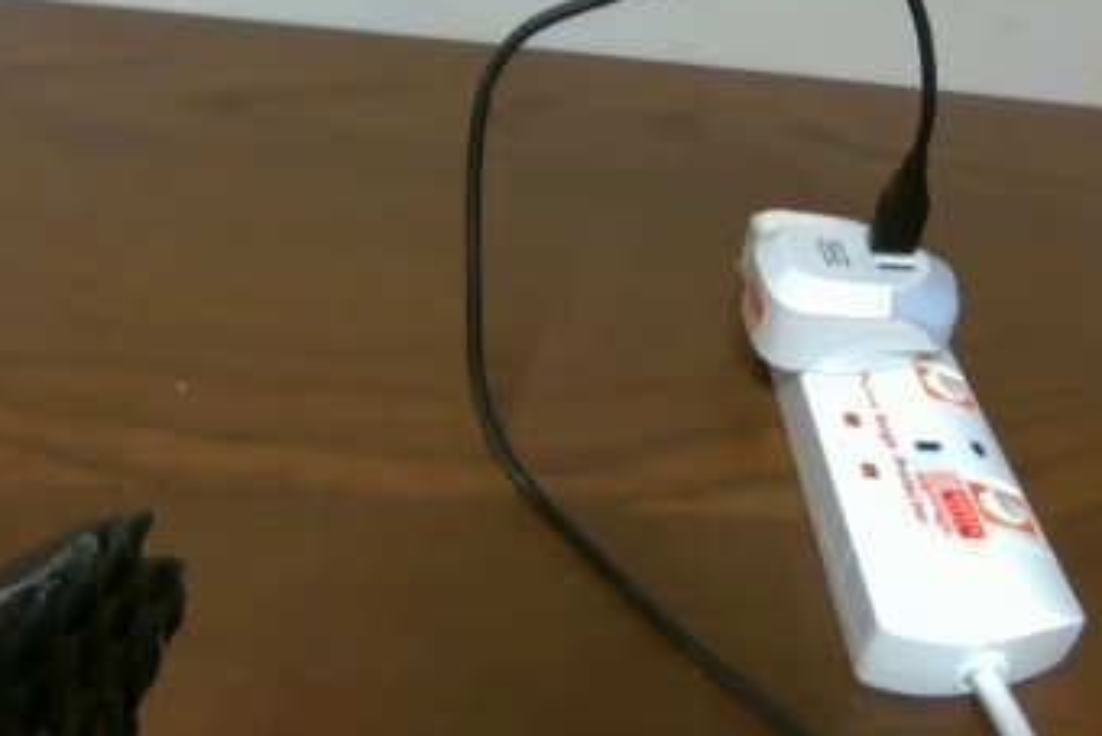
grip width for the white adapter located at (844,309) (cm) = 7
